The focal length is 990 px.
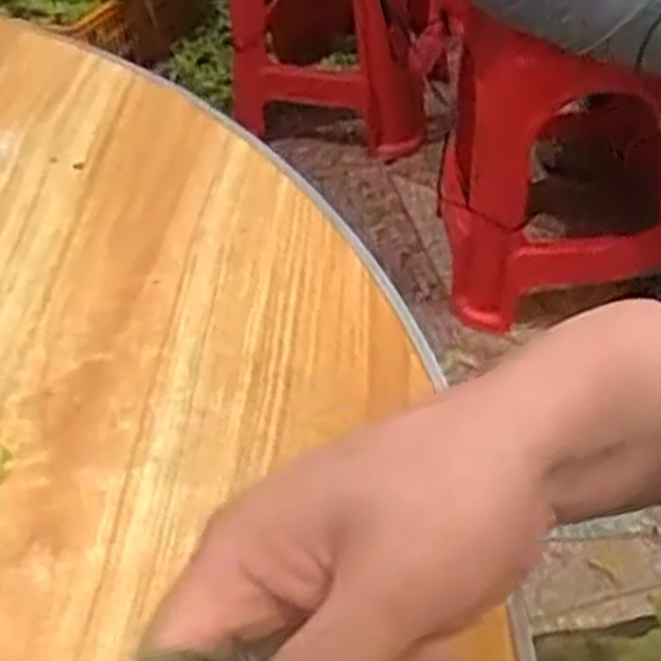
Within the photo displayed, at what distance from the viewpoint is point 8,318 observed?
1.449 feet

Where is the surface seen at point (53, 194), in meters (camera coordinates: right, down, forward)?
(-0.137, -0.067, 0.508)

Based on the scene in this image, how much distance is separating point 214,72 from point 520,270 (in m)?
0.833

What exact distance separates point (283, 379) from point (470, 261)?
1019mm

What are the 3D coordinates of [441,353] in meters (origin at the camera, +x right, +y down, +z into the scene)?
(0.160, 0.035, 1.404)

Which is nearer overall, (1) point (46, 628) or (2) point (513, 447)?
(2) point (513, 447)

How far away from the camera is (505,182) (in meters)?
1.370

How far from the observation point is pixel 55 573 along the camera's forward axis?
1.114ft

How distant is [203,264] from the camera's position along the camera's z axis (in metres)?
0.462

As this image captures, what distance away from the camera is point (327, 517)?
230mm

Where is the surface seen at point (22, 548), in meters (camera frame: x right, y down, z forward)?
(-0.106, 0.077, 0.348)

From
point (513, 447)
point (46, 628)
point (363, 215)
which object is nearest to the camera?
point (513, 447)

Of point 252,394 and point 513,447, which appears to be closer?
point 513,447

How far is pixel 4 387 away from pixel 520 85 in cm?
96.8

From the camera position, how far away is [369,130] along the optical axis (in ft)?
5.970

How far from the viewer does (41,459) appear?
1.245 ft

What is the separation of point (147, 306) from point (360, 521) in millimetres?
242

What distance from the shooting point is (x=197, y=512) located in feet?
1.173

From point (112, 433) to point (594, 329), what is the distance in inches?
7.50

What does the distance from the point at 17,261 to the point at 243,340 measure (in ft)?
0.406

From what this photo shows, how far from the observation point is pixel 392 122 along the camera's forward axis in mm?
1803

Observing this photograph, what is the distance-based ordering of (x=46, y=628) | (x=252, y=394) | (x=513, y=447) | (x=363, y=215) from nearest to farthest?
(x=513, y=447) < (x=46, y=628) < (x=252, y=394) < (x=363, y=215)
